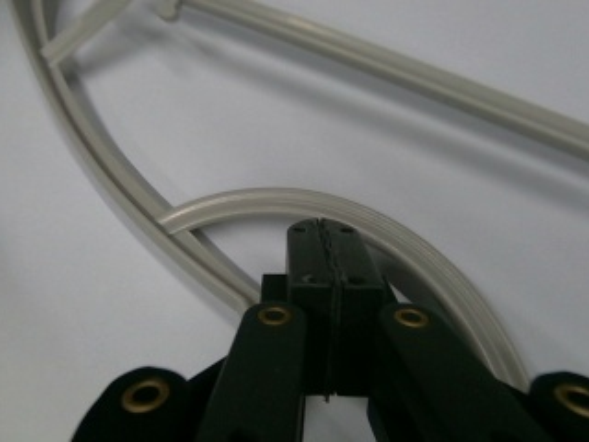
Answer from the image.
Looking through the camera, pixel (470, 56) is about 7 in away.
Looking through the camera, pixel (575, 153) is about 6 in away.
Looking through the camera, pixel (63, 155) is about 7 in away.
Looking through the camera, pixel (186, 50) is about 8 in away.
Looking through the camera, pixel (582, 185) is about 6 in away.
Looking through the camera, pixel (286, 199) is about 5 in away.
